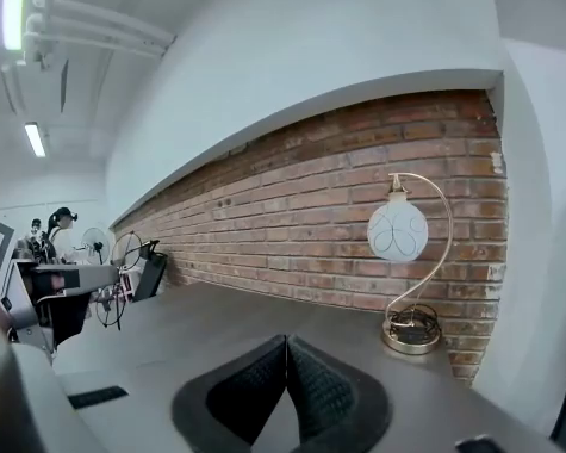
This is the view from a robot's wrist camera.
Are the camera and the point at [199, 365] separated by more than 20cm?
yep
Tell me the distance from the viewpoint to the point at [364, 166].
Looks like 52.7cm.
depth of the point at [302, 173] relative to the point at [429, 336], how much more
Approximately 35.4cm.
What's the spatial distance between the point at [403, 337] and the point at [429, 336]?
Roughly 6.8cm in a straight line.
